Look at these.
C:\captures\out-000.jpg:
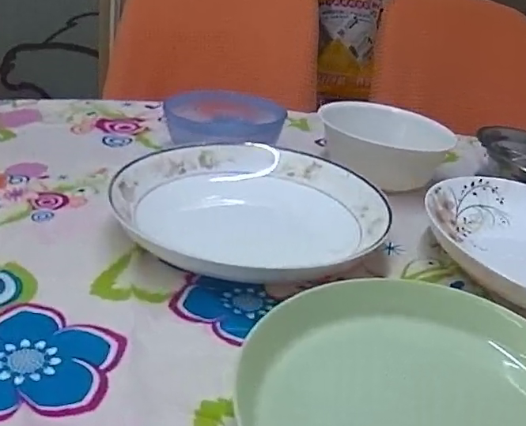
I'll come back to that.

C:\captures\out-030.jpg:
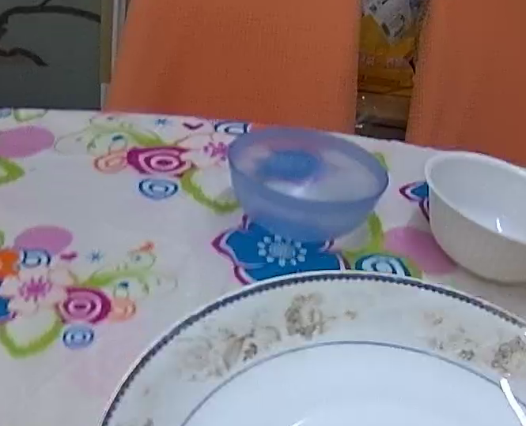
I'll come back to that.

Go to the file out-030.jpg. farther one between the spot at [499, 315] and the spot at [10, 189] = The spot at [10, 189]
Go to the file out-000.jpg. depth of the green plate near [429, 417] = 0.242 meters
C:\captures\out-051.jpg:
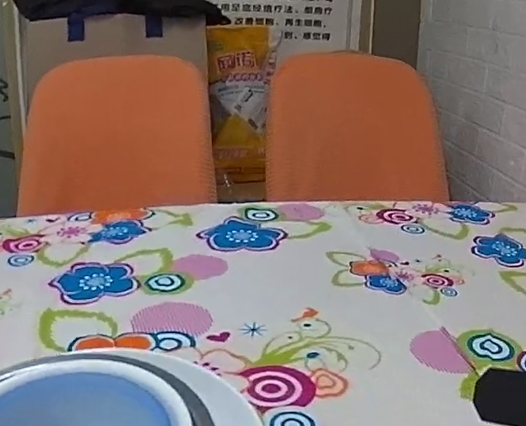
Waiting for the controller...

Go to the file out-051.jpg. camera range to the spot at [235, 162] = 1.440 meters
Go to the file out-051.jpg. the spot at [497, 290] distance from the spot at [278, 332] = 0.221 meters
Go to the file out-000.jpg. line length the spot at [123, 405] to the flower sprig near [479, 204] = 0.310 meters
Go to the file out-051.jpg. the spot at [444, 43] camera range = 1.400 meters
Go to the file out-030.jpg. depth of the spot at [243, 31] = 0.853 meters
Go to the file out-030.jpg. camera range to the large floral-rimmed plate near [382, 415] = 0.160 meters
